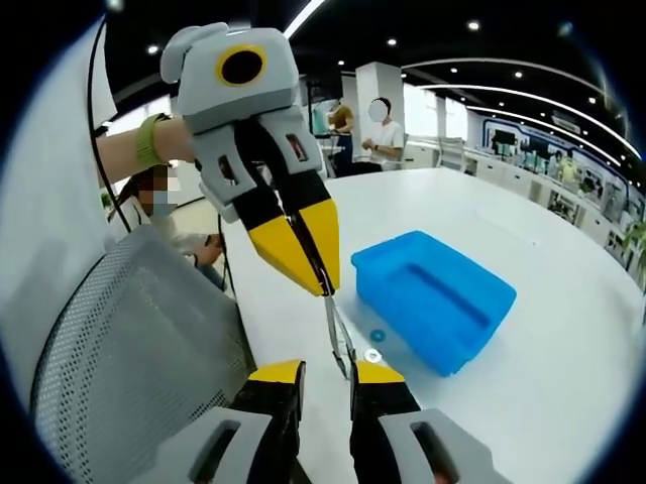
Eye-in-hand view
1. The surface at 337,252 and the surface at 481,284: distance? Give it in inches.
Approximately 7.9 inches.
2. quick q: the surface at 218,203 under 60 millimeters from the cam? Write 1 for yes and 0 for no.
0
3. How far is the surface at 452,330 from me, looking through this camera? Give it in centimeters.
Depth: 19.6 centimeters.
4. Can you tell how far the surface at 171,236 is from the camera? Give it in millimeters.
Roughly 781 millimeters.
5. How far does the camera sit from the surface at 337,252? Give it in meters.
The depth is 0.110 meters.
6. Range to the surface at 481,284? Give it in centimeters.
Estimated at 20.0 centimeters.
